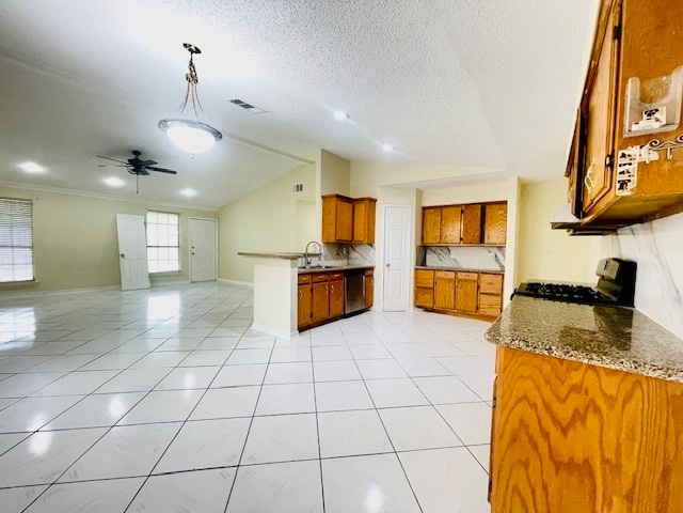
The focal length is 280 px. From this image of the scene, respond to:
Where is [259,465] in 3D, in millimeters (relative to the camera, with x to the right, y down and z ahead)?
(-445, 1137, 1504)

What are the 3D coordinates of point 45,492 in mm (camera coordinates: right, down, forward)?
(-1411, 1121, 1315)

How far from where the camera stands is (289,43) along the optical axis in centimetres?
192

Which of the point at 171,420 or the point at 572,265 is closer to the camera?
the point at 171,420

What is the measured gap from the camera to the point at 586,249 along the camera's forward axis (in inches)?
166

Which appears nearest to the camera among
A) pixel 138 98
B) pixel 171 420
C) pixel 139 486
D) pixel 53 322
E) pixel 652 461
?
pixel 652 461

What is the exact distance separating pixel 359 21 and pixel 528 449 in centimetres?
226

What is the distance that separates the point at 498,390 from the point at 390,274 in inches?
160

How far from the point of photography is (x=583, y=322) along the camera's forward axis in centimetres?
124

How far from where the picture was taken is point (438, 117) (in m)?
2.66

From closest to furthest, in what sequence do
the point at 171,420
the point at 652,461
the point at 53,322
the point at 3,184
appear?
1. the point at 652,461
2. the point at 171,420
3. the point at 53,322
4. the point at 3,184

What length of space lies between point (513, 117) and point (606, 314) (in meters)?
1.67

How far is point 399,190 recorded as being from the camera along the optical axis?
511cm

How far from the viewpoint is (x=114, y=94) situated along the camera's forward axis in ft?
10.9

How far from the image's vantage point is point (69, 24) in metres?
2.09

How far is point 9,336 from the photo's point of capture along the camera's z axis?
348 cm

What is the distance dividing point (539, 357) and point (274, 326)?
3.24 meters

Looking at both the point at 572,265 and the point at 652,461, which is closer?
the point at 652,461

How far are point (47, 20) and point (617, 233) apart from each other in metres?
4.57

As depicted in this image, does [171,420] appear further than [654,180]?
Yes

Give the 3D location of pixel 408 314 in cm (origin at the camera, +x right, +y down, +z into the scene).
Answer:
(119, 104, 491)

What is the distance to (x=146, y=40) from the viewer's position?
2.14m

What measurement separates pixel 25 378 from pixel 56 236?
5.48 meters
